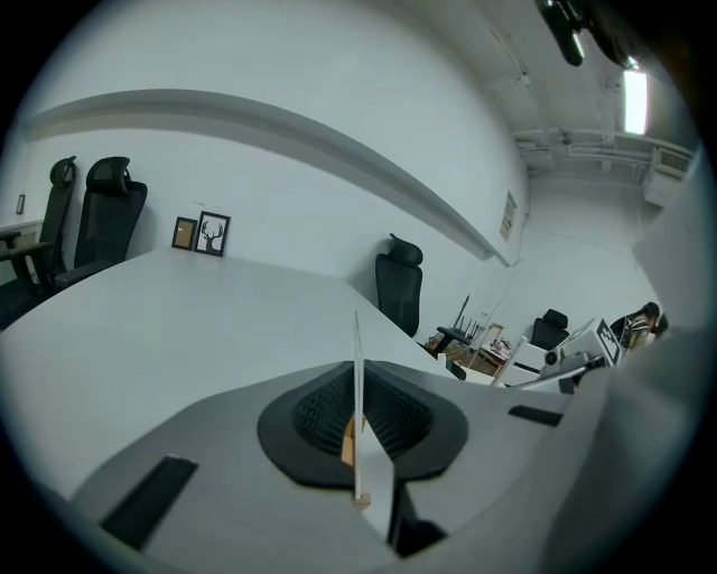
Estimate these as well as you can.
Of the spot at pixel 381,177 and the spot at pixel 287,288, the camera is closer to the spot at pixel 287,288.
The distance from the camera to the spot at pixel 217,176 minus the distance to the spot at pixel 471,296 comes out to -123.7 cm.
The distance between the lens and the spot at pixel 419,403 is 6.0 cm.
